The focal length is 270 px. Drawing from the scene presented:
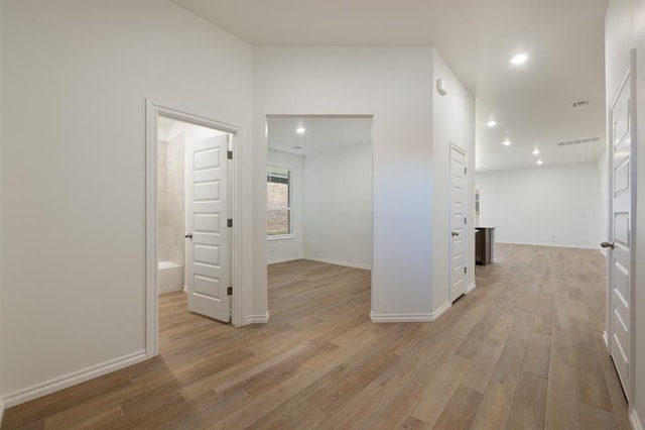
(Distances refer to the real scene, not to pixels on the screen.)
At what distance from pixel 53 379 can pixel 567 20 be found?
5.09 meters

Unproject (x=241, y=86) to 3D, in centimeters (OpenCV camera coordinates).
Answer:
(-85, -134, 279)

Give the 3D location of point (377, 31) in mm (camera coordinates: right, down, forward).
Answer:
(547, -1822, 2662)

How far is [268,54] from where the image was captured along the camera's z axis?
2.87 meters

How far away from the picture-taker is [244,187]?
9.18 feet

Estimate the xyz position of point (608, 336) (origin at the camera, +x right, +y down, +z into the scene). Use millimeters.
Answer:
(2510, 1067, 2348)

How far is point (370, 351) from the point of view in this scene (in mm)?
2305

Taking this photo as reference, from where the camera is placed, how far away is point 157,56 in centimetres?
221

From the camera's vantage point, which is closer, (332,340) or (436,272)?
(332,340)

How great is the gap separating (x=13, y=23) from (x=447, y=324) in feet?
13.6

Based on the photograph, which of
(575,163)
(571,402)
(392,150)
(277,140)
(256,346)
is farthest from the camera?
(575,163)

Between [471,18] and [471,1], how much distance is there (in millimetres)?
226

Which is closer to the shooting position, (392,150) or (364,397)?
(364,397)

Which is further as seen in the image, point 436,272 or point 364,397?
point 436,272

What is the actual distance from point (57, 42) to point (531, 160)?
1121 cm

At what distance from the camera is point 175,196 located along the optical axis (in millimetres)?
4160

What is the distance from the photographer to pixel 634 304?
1.57 m

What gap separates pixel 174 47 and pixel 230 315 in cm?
259

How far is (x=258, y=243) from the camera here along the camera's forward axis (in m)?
2.89

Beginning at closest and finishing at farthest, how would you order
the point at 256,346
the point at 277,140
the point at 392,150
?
the point at 256,346 → the point at 392,150 → the point at 277,140

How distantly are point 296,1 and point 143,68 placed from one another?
138cm

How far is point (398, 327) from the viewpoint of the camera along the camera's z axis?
2777mm

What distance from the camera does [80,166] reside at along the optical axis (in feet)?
6.08
